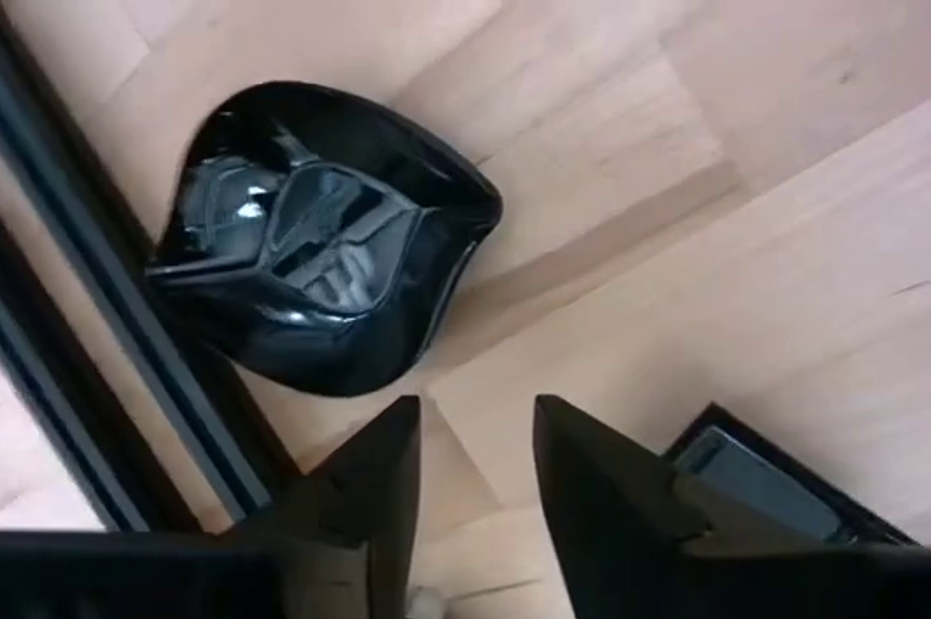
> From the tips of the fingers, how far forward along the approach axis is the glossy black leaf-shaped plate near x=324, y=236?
5.1 cm
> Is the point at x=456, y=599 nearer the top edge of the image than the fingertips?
no
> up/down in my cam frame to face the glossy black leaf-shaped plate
up
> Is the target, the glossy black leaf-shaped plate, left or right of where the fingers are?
left
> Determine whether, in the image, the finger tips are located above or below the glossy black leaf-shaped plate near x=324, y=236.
below
